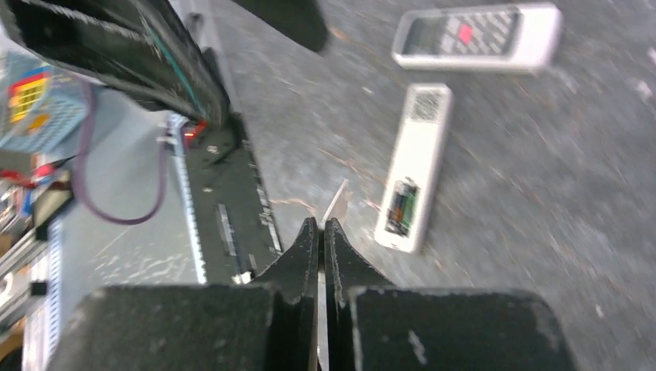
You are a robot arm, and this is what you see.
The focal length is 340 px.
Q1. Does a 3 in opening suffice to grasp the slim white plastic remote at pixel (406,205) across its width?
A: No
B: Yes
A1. B

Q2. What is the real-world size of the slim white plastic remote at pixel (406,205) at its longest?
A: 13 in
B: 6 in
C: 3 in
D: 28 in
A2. B

